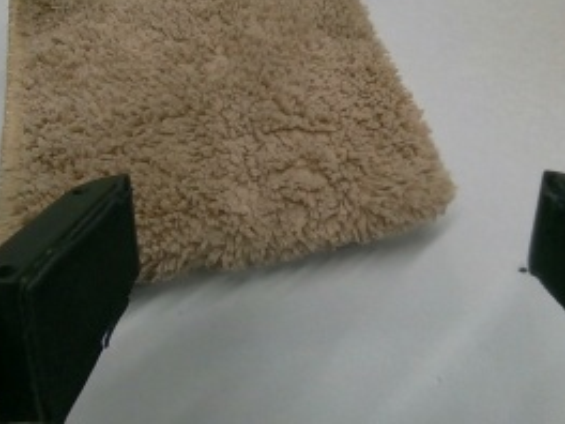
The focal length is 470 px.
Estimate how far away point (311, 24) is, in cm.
17.6
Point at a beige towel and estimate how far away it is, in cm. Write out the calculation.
Location: (206, 84)
Edges: (4, 120), (420, 111)
Span in pixels = sqrt((420 - 4)^2 + (120 - 111)^2) = 416 px
Real span: about 13.1 cm
Depth = focal length * real span / span in pixels = 470 * 13.1 / 416 = 14.8 cm
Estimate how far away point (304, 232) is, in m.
0.134
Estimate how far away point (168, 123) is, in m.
0.146
